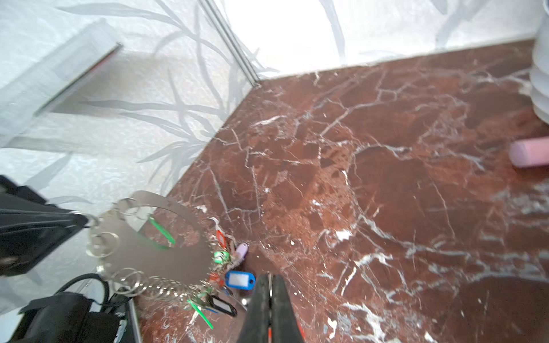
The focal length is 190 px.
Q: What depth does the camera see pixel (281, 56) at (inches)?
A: 25.3
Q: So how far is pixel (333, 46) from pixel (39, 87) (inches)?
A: 27.1
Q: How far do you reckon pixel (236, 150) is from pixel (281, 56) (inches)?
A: 13.6
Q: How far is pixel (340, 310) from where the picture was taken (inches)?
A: 8.9
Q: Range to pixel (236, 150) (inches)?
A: 21.8
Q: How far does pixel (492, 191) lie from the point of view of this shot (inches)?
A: 8.4
